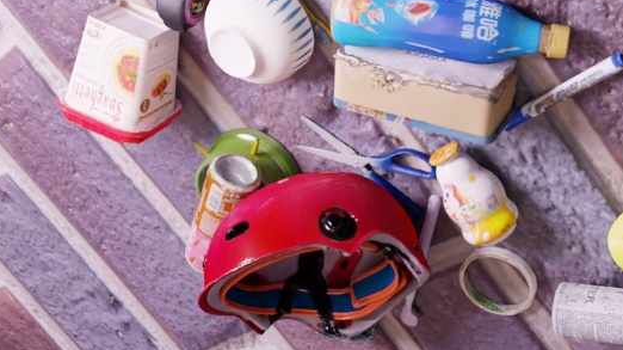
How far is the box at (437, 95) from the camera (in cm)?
105.2
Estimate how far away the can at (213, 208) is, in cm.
120.6
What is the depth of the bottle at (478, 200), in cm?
112.2
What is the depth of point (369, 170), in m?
1.188
